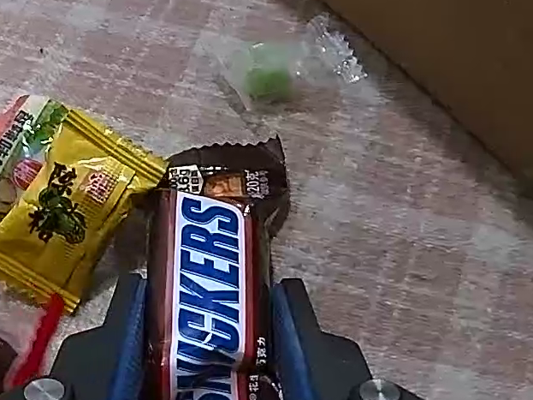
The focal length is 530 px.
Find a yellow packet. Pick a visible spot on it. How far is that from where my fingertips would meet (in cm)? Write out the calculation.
Where the fingertips would meet: at (207, 304), depth ≈ 12.9 cm
Yellow packet: at (41, 249), depth ≈ 12.1 cm
Forward = object depth - fingertip depth = 12.1 - 12.9 = -0.8 cm
Right of the fingertips ≈ -4.0 cm
Down from the fingertips ≈ -1.5 cm
Distance = √(forward² + right² + down²) = √((-0.8)² + (-4.0)² + (-1.5)²) = 4.3 cm
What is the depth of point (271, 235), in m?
0.130
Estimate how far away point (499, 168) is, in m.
0.135
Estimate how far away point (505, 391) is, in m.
0.107
